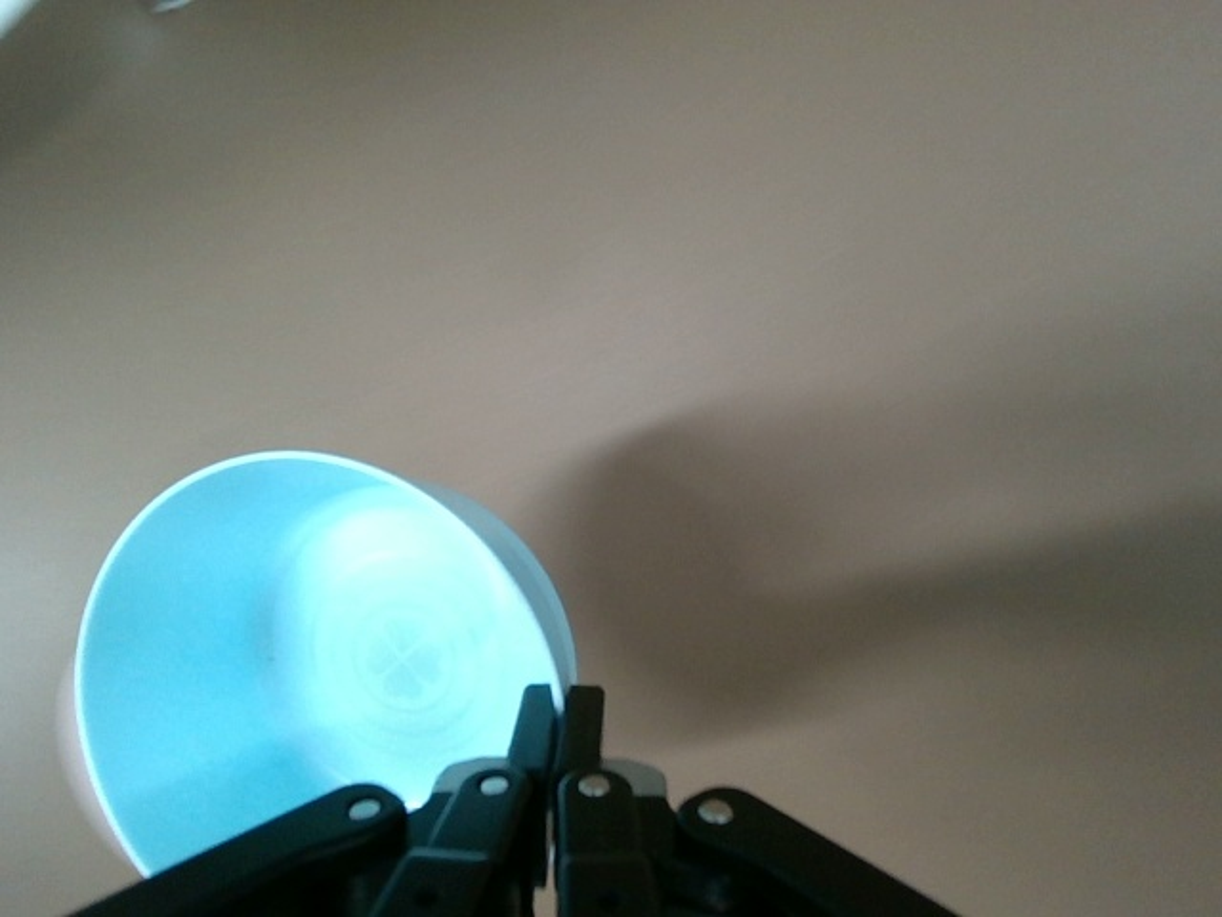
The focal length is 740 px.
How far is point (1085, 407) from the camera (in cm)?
22.6
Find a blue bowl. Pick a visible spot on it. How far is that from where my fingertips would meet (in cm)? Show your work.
Where the fingertips would meet: at (567, 730), depth ≈ 16.4 cm
Blue bowl: at (312, 625), depth ≈ 20.3 cm
Forward = object depth − fingertip depth = 20.3 − 16.4 = 3.9 cm
Right of the fingertips ≈ -7.3 cm
Down from the fingertips ≈ -1.4 cm
Distance = √(forward² + right² + down²) = √(3.9² + (-7.3)² + (-1.4)²) = 8.4 cm
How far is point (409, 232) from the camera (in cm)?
29.3
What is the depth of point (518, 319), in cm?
28.4
